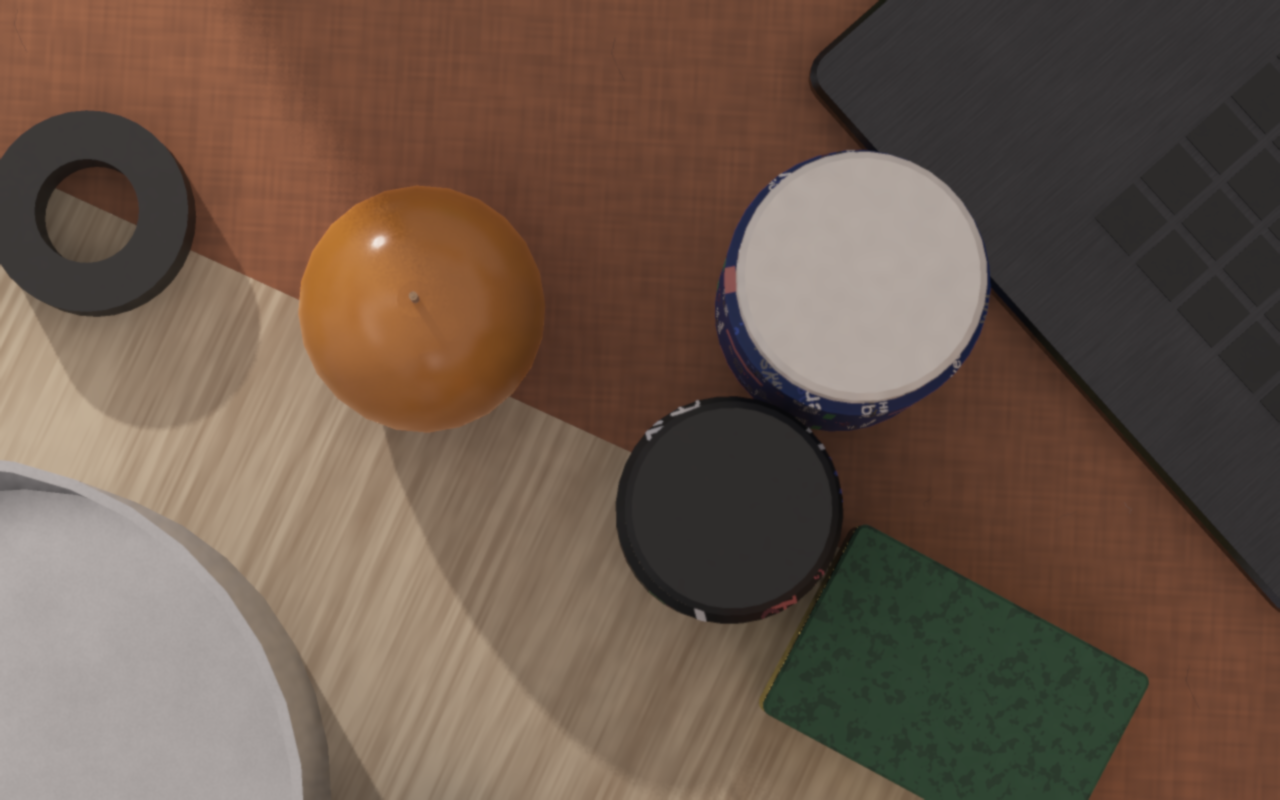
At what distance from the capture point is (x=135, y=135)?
3.230 ft

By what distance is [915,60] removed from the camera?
99.5cm

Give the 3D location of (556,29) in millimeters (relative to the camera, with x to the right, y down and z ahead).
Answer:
(-26, -116, 1007)

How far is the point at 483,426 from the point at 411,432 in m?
0.022

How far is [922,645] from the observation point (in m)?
0.960

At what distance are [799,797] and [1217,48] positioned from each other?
0.266 metres

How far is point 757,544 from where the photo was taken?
89.9cm

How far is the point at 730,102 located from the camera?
3.301 feet

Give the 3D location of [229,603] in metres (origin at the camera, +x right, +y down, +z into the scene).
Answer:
(-0.113, 0.056, 0.880)

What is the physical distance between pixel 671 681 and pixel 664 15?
0.683 ft

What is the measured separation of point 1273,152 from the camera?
994 millimetres

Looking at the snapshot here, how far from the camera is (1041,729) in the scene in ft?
3.146

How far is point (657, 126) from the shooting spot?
1005 millimetres

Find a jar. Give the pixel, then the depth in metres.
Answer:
(729,510), 0.899 metres

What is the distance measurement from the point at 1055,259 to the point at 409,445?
208 mm
